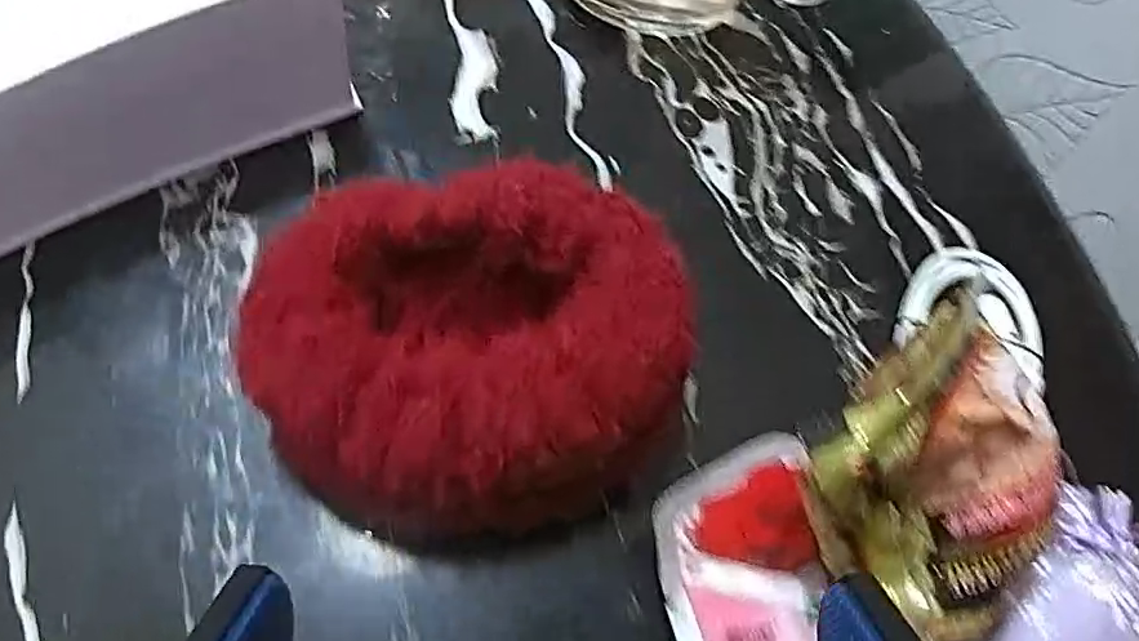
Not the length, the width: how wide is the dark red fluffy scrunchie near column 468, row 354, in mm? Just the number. 95
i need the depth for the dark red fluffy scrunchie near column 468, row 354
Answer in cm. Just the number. 15.7
